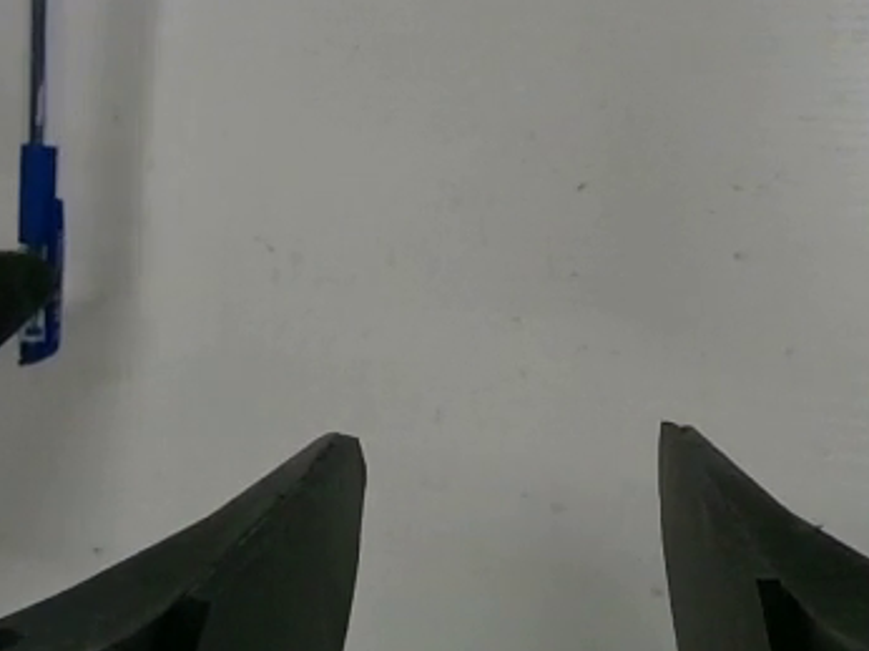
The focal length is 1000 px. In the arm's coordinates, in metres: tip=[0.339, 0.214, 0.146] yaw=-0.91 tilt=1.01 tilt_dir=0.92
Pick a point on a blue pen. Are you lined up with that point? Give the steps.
Blue pen: at (41, 159)
Going straight down, the gripper lands at: (700, 432)
Offset right in the image ≈ -0.203 m
Offset up in the image ≈ 0.088 m
Image right, in the arm's axes = (cos(yaw), sin(yaw)) = (cos(-0.91), sin(-0.91)) = (0.614, -0.790)
Image up, in the arm's axes = (-sin(yaw), cos(yaw)) = (0.790, 0.614)
Move = offset right · image right + offset up · image up = -0.203 · (0.614, -0.790) + 0.088 · (0.790, 0.614) = (-0.055, 0.214) m
Target = tip + move = (0.339, 0.214) + (-0.055, 0.214) = (0.284, 0.428) m
Length of the move = √((-0.055)² + 0.214²) = 0.221 m
Lined up (within 0.02 m)? 0.221 ≥ 0.02, so no
